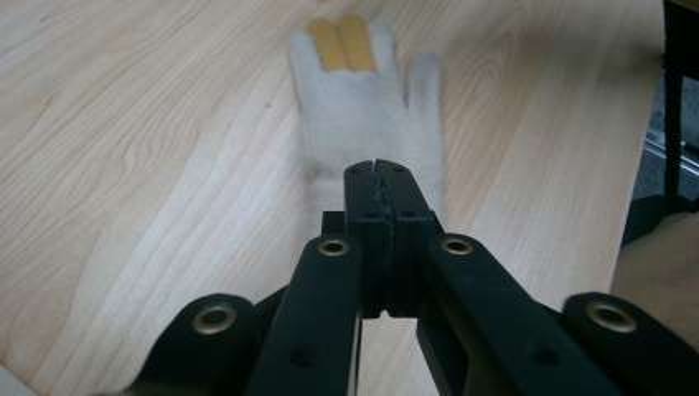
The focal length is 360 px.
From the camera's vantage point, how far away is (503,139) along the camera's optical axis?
24.3 cm

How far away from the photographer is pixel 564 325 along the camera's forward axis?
0.197 feet

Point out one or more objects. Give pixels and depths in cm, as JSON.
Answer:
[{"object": "glove", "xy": [358, 99], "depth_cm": 22.7}]

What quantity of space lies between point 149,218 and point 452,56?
23.8 cm

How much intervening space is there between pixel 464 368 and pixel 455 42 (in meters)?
0.273

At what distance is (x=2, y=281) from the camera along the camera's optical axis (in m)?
0.179

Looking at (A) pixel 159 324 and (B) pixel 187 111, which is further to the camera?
(B) pixel 187 111

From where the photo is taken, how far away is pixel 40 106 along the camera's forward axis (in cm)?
22.7

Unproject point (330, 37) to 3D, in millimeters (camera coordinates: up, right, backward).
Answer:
(118, -14, -260)

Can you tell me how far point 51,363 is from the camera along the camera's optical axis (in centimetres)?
16.5

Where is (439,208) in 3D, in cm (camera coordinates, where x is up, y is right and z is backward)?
(-0.6, 5.3, -21.4)

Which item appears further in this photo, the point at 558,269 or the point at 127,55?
the point at 127,55

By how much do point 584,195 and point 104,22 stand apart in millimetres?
359

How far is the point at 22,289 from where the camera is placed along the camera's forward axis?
178mm

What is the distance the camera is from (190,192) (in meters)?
0.209

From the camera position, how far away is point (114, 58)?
0.817ft

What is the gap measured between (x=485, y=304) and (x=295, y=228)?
153mm
